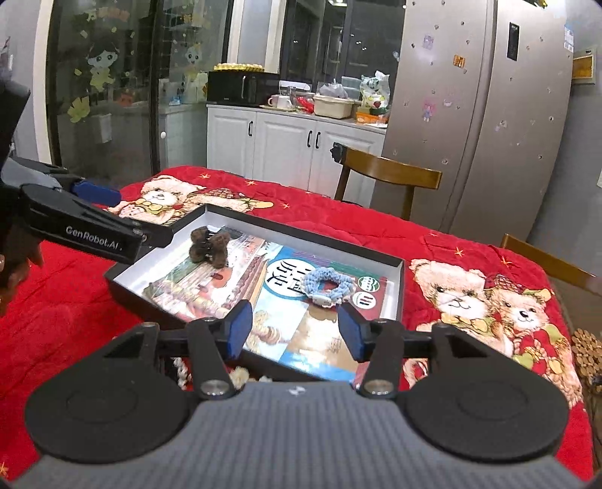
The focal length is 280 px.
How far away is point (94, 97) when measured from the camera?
114.0cm

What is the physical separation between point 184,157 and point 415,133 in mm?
1743

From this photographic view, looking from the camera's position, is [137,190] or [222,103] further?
[222,103]

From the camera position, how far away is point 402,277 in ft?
1.105

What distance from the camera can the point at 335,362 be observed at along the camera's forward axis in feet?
0.838

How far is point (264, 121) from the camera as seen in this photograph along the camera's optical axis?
5.937ft

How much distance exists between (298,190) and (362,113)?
134.3 cm

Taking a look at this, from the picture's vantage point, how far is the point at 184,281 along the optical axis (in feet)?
1.082

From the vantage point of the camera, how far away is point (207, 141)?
2229 mm

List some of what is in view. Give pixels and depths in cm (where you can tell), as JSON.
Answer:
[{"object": "round woven mat", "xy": [587, 352]}, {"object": "brown fuzzy hair clip", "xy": [209, 245], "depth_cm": 35.3}, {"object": "shallow black box", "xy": [299, 234], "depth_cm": 40.5}, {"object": "light blue scrunchie", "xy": [329, 282]}]

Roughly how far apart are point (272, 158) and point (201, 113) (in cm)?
76.2

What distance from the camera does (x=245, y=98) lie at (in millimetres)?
1783

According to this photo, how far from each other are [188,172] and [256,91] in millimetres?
1401

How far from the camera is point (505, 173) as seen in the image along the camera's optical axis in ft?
3.483

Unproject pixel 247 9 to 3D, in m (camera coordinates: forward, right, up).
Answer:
(1.762, -0.433, 1.957)

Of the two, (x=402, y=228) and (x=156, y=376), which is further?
(x=402, y=228)

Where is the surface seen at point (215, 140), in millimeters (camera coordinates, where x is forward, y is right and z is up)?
(2026, -639, 770)

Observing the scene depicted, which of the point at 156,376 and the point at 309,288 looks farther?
the point at 309,288
